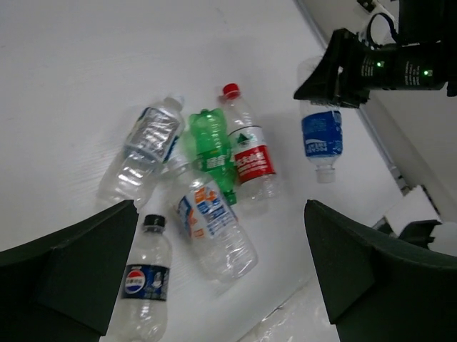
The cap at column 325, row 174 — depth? 46.7 centimeters
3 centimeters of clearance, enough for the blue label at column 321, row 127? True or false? False
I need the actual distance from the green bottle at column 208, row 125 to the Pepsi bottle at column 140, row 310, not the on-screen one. 27.6 centimeters
